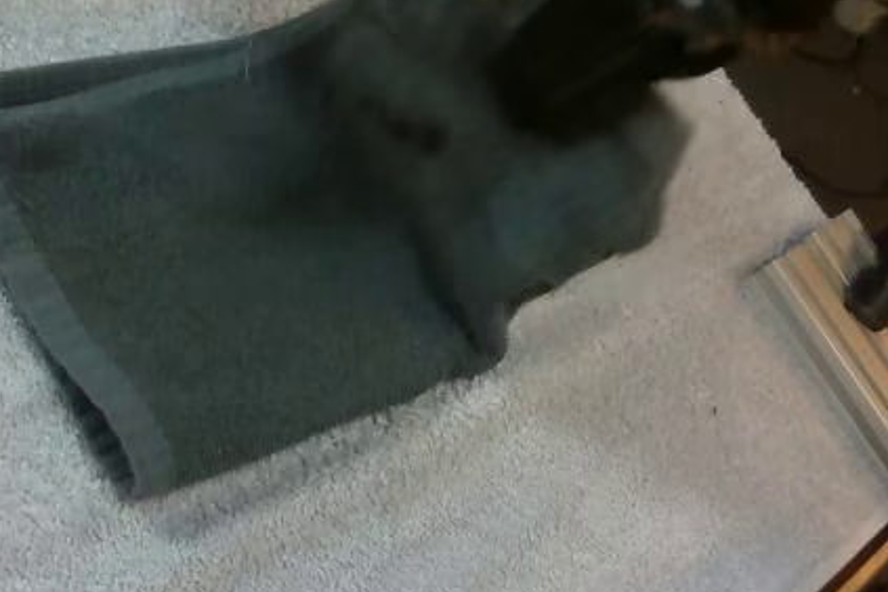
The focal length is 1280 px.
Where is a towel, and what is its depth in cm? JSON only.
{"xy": [269, 234], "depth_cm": 43.4}
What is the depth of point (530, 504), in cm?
45.8
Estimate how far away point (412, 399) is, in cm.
44.8
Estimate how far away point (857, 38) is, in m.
1.089
